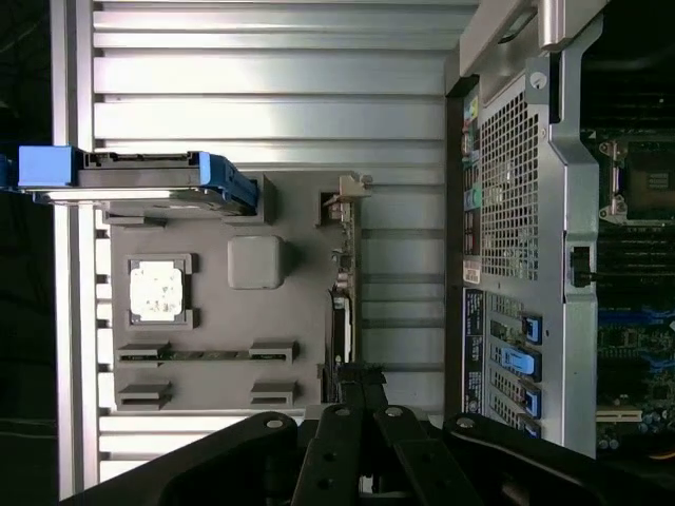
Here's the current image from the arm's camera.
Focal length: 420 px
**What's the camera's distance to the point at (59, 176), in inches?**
8.1 in

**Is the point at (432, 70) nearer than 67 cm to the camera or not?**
Yes

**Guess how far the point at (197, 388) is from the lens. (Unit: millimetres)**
367 mm

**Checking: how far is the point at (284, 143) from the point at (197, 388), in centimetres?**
23.0 cm

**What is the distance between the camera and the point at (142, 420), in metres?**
0.374 m

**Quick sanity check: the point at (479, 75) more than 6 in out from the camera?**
Yes

